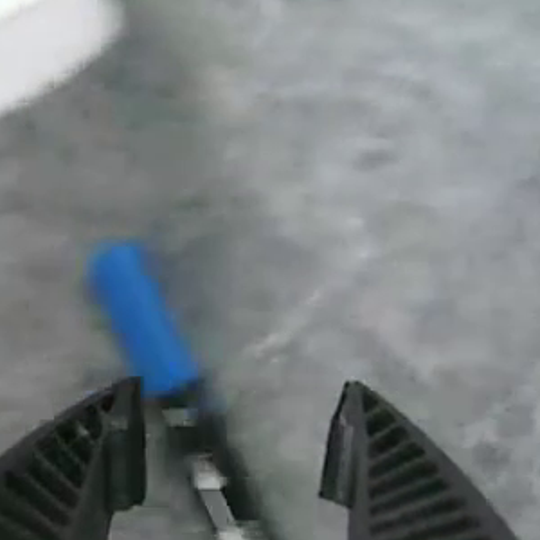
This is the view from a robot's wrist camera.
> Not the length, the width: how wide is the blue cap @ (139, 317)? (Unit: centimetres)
1.1 cm.
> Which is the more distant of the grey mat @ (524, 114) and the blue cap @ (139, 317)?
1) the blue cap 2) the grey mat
2) the grey mat
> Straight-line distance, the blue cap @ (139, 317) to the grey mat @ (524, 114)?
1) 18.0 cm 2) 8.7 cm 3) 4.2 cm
2) 8.7 cm
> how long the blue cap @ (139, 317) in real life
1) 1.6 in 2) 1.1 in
2) 1.1 in
